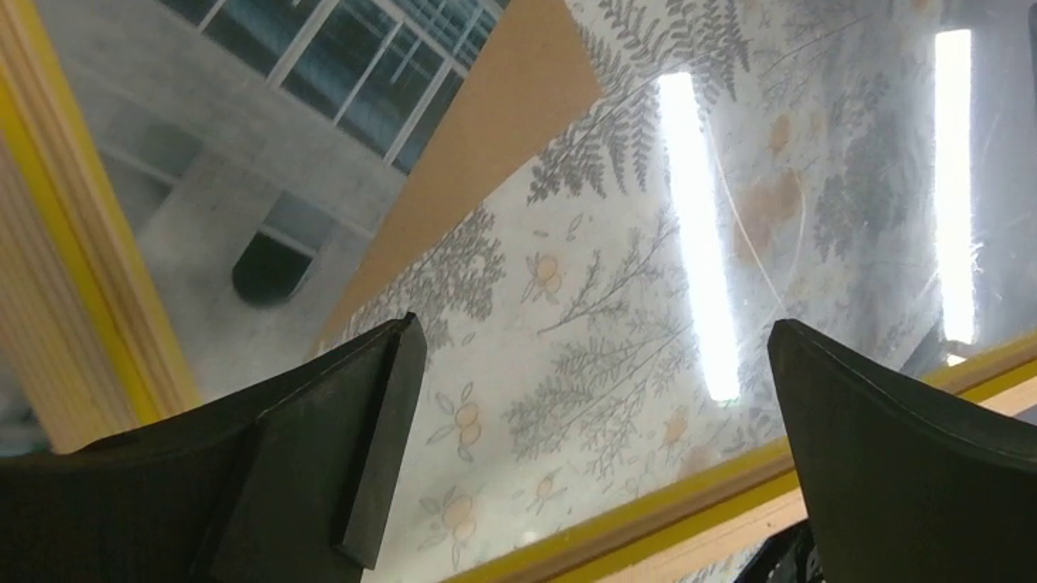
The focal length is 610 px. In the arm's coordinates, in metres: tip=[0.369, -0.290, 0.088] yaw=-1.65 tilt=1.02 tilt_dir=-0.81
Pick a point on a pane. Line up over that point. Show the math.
Pane: at (264, 12)
Where the gripper would land: (431, 278)
Gap right in the image ≈ -0.046 m
Gap up in the image ≈ 0.075 m
Image right, in the arm's axes = (cos(yaw), sin(yaw)) = (cos(-1.65), sin(-1.65)) = (-0.079, -0.997)
Image up, in the arm's axes = (-sin(yaw), cos(yaw)) = (0.997, -0.079)
Move = gap right · image right + gap up · image up = -0.046 · (-0.079, -0.997) + 0.075 · (0.997, -0.079) = (0.078, 0.040) m
Target = tip + move = (0.369, -0.290) + (0.078, 0.040) = (0.447, -0.250) m
Length of the move = √(0.078² + 0.040²) = 0.088 m
Lined up to begin with (within 0.02 m)? 0.088 ≥ 0.02, so no
